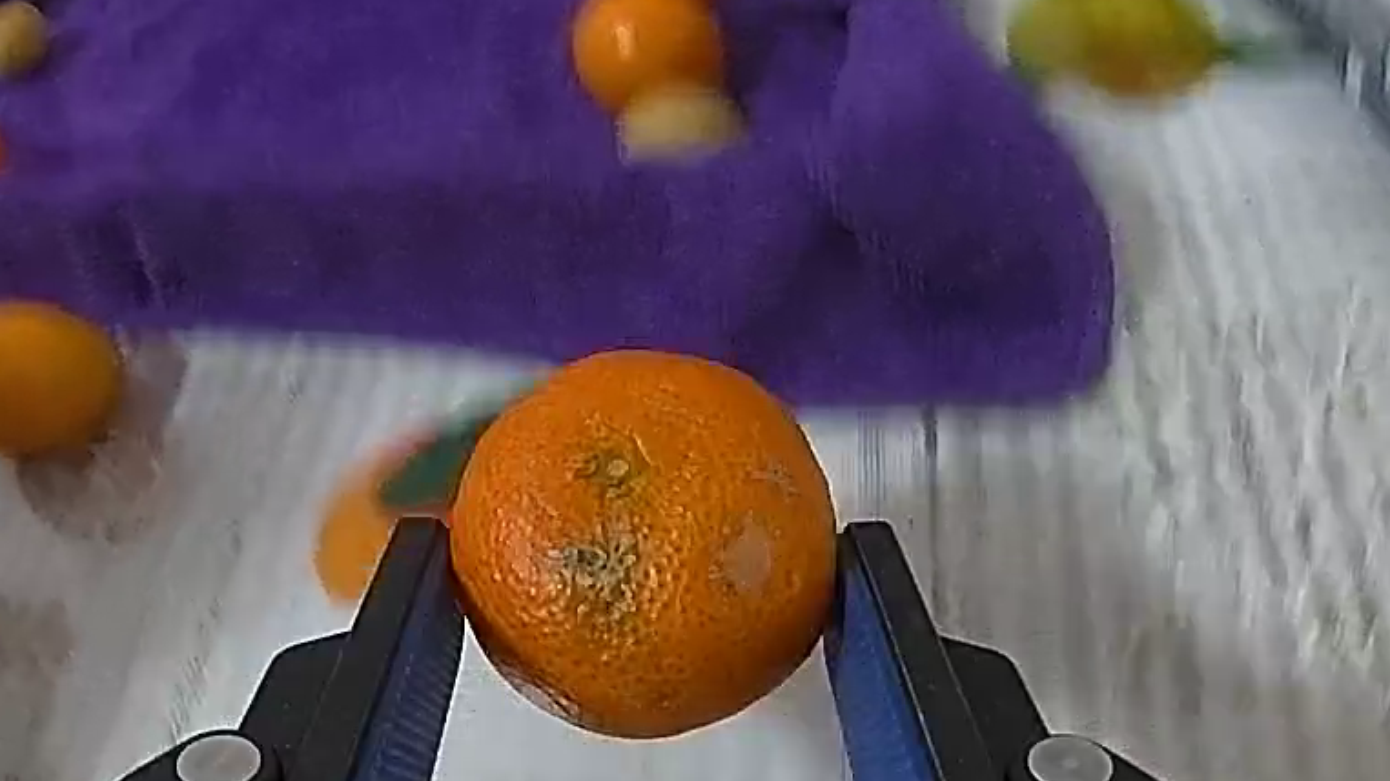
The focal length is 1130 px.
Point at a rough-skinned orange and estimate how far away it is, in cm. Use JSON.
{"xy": [645, 517], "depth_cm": 10.4}
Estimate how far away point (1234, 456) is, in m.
0.163
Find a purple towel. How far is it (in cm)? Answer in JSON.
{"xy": [312, 106], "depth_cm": 27.9}
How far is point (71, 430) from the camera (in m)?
0.211
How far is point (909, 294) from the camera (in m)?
0.179
